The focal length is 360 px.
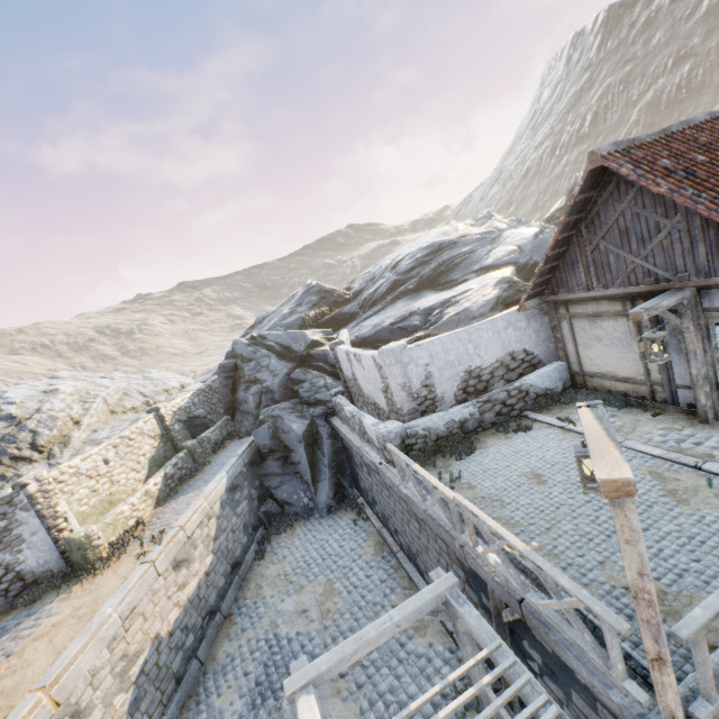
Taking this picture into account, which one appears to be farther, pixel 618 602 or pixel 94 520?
pixel 94 520

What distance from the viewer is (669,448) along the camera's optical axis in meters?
7.29

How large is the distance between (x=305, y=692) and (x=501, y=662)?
2.98 metres

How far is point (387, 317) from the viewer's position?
2088 cm

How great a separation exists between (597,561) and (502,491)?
2332 millimetres

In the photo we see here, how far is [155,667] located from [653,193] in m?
15.5

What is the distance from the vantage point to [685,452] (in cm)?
705

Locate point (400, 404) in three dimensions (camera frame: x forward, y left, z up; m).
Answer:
(10.78, -1.23, -1.36)

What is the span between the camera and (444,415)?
407 inches

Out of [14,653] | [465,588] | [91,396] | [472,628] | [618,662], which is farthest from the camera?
[91,396]

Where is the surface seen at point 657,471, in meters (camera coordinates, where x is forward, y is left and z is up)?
(6.84, -5.67, -2.13)

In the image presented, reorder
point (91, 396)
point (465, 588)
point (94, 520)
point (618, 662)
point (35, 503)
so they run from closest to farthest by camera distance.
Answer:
point (618, 662), point (465, 588), point (35, 503), point (94, 520), point (91, 396)

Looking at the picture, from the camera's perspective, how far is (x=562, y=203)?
1070 inches

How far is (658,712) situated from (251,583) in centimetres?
1218

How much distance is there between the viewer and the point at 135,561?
1039 centimetres

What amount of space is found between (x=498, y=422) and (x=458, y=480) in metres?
2.72

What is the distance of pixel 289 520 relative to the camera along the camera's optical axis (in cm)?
1551

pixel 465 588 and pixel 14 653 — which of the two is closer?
pixel 465 588

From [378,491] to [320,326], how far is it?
47.3 feet

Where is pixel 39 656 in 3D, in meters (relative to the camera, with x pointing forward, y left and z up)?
(7.91, 7.03, -6.54)

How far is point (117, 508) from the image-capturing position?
12.3 meters

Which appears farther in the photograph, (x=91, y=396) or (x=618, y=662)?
(x=91, y=396)

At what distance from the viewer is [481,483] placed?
8.30m
